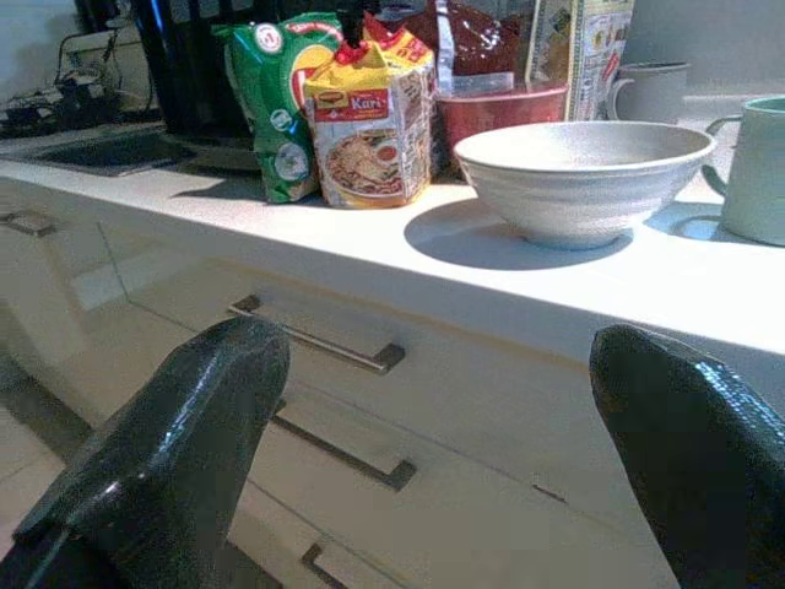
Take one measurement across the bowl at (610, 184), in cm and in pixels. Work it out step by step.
Real size ≈ 13.2 cm
Edges: (470, 184), (687, 184)
Size in pixels = 687 - 470 = 217 px
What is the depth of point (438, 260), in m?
0.347
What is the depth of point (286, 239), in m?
0.410
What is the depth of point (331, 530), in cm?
61.0
